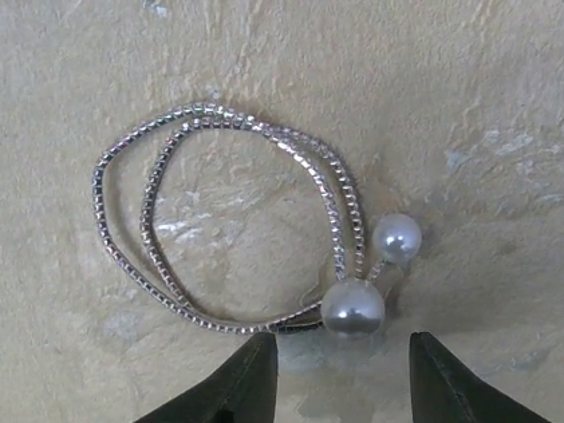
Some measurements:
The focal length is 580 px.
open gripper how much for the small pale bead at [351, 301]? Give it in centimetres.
Approximately 1.5 centimeters.
